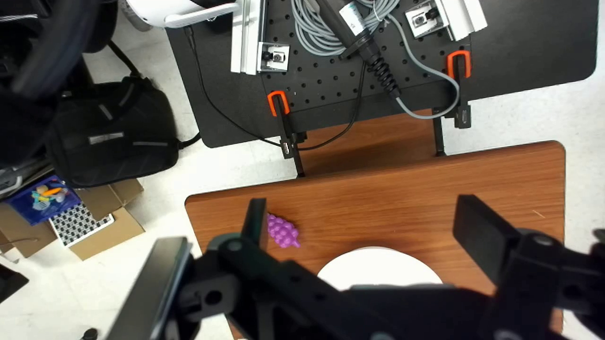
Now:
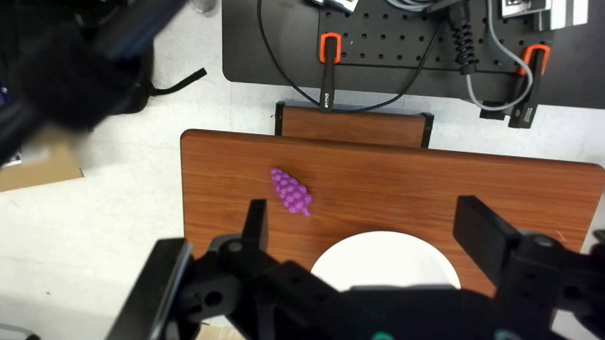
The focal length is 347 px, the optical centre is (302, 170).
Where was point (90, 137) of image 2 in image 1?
[142, 196]
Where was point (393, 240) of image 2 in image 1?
[377, 255]
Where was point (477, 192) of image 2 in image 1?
[444, 193]
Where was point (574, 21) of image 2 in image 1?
[475, 28]
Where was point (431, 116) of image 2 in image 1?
hidden
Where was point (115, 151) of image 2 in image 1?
[165, 202]
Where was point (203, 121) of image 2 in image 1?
[229, 158]
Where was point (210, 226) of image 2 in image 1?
hidden
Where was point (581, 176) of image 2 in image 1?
[536, 157]
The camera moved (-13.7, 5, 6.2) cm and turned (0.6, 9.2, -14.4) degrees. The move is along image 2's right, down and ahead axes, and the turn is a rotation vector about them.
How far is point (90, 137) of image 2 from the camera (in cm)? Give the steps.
In image 1: (142, 196)
Lens distortion: small
Corrected for the turn = (142, 196) rotated by (-0.6, -9.2, 14.4) degrees = (67, 150)
Disparity in x = 67 - 90 = -23 px
Pixels from centre = 67 - 302 = -235 px
Depth = (focal length * move right - pixels from centre * move ahead) / disparity = (347 * (-13.7) - (-235) * 6.2) / (-23) = (-4753.9 - (-1457)) / (-23) = -3296.9 / (-23) = 143.3 cm
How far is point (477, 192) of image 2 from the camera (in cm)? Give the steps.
In image 1: (444, 193)
Lens distortion: small
Corrected for the turn = (444, 193) rotated by (-0.6, -9.2, 14.4) degrees = (373, 222)
Disparity in x = 373 - 477 = -104 px
Pixels from centre = 373 - 302 = 71 px
Depth = (focal length * move right - pixels from centre * move ahead) / disparity = (347 * (-13.7) - 71 * 6.2) / (-104) = (-4753.9 - 440.2) / (-104) = -5194.1 / (-104) = 49.9 cm
